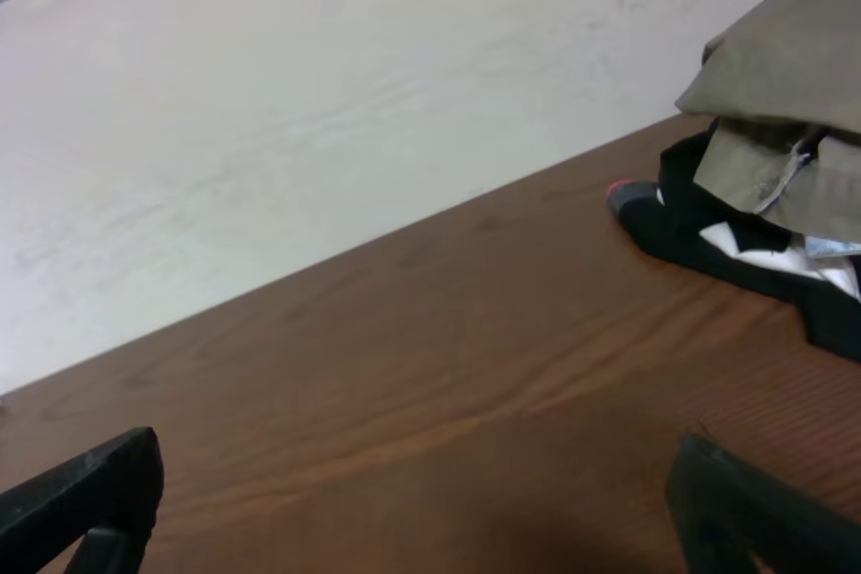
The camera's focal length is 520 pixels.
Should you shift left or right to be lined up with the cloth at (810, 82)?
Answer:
Right, I think.
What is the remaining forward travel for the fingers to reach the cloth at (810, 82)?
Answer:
Still 22.1 cm.
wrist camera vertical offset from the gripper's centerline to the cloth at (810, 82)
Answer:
5.6 cm up.
